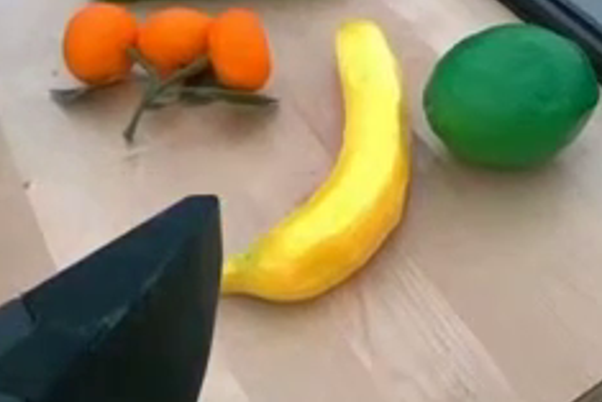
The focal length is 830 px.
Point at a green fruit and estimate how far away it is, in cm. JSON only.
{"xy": [513, 93], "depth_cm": 37.7}
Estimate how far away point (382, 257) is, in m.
0.37
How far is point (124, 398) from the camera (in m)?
0.07
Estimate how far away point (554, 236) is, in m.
0.38
